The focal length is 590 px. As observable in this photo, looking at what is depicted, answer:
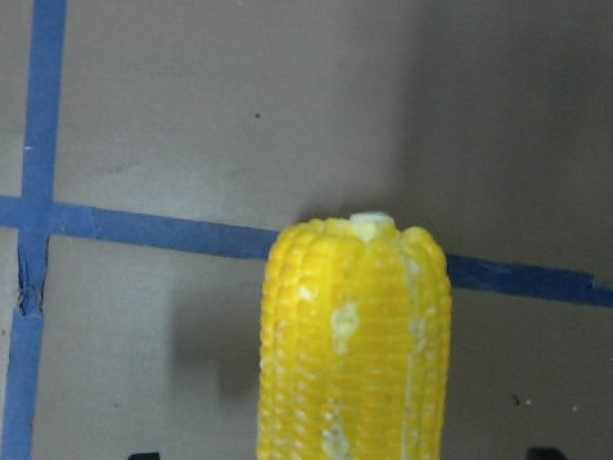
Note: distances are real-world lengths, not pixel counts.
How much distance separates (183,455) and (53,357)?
0.052 metres

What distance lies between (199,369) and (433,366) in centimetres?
7.7

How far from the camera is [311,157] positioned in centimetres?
18.1

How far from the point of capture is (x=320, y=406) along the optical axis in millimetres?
143

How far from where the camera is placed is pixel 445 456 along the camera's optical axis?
190 mm

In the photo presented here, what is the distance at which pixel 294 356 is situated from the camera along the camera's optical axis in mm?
144

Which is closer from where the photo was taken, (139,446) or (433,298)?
(433,298)

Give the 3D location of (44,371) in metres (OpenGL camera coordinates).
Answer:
(-0.084, -0.045, -0.186)

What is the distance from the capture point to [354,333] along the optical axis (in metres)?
0.140

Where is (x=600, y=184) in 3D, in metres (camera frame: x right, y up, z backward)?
(0.089, 0.014, -0.183)

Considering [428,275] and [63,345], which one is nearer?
[428,275]

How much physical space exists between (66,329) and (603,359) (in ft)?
0.556

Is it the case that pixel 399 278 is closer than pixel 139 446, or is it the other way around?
pixel 399 278

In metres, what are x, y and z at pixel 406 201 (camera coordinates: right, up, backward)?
(0.031, 0.009, -0.183)

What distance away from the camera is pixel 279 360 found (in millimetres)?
148

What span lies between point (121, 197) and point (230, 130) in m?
0.039

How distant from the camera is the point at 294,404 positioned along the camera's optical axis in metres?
0.145

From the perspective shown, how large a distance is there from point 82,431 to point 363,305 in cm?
10.9

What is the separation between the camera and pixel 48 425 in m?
0.188

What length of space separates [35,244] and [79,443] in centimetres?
6.6

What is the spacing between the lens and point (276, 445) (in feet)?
0.493
